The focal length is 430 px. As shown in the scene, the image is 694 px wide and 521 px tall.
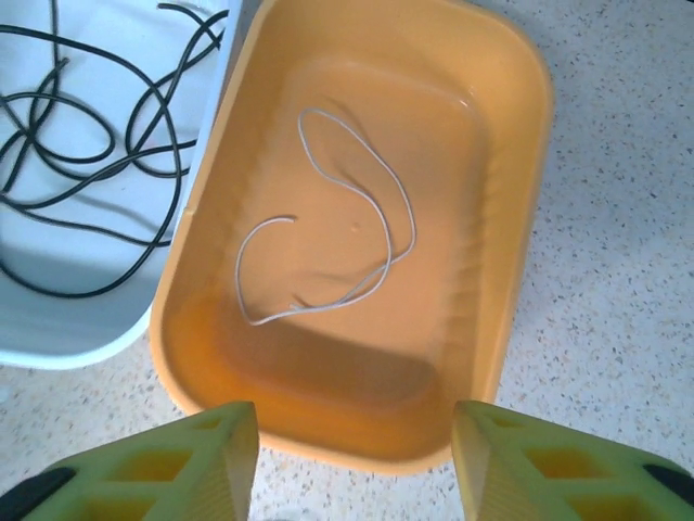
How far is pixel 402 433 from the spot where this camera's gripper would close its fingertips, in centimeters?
14.1

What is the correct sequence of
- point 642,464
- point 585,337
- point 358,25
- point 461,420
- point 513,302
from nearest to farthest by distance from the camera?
1. point 642,464
2. point 461,420
3. point 513,302
4. point 358,25
5. point 585,337

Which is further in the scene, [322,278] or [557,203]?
[557,203]

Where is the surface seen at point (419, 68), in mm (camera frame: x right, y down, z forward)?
(45, -126, 271)

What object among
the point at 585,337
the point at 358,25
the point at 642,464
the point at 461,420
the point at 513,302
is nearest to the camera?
the point at 642,464

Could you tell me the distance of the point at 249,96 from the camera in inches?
8.85

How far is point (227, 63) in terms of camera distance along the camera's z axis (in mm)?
212

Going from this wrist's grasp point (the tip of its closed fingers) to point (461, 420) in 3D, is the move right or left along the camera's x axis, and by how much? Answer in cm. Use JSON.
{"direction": "right", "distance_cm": 2.2}

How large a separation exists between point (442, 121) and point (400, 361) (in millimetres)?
159

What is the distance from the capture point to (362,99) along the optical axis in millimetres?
280

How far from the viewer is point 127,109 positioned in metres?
0.27

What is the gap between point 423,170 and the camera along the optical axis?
27.7cm

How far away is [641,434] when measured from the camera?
0.27m

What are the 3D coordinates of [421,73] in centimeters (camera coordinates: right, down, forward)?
(4.7, -12.4, 27.4)

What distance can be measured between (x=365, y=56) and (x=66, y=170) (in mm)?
200

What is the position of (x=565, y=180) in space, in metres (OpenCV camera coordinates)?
(0.149, -0.058, 0.289)

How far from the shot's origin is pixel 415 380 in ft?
0.84

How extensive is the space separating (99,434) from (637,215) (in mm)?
370

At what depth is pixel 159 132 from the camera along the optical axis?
0.876ft

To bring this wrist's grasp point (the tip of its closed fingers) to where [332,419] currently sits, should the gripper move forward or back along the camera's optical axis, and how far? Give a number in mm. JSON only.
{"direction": "forward", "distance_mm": 136}

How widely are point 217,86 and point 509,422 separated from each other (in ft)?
0.66

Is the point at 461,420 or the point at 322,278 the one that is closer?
the point at 461,420

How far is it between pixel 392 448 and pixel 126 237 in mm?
192

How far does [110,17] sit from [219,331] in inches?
8.57

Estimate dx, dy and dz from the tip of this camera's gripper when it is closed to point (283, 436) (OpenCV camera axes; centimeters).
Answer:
(-3.0, 4.2, 9.5)

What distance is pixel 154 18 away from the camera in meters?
0.28

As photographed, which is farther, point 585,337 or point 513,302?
point 585,337
